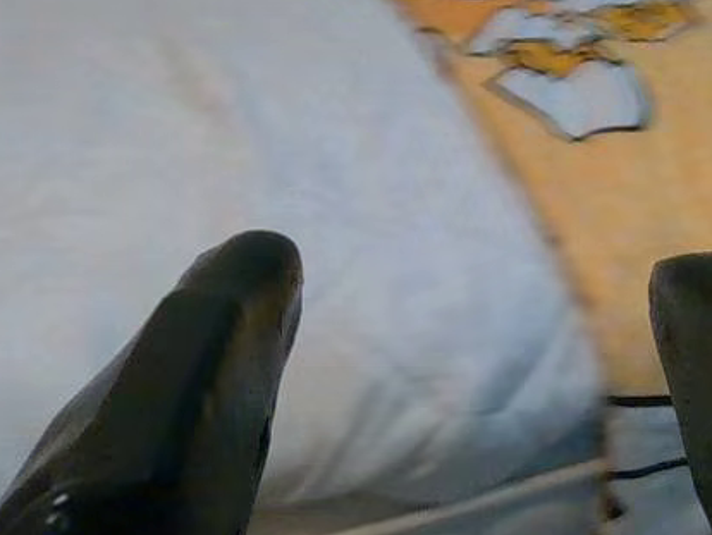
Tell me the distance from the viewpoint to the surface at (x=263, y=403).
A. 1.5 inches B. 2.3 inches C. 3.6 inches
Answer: C. 3.6 inches
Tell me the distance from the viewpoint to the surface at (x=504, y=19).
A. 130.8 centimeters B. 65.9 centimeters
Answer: B. 65.9 centimeters
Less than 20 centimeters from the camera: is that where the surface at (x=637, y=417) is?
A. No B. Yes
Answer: A. No
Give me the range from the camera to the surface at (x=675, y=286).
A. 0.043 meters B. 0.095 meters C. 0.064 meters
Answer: B. 0.095 meters
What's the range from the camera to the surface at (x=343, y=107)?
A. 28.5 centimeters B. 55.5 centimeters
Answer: B. 55.5 centimeters
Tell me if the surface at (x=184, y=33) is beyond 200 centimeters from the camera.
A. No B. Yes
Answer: A. No
